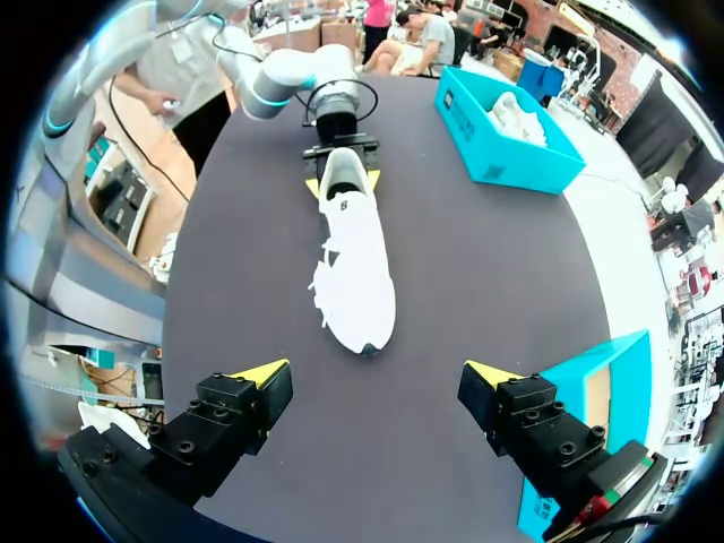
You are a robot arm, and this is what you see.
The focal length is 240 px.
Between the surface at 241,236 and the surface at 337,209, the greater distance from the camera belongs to the surface at 241,236.
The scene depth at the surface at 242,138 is 19 inches.
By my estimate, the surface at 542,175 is 17 inches from the camera.
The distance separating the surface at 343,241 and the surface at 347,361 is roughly 7 inches.
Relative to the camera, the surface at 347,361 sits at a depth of 13 inches.
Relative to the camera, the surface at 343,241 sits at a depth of 12 inches.
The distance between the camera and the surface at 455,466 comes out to 11 inches.
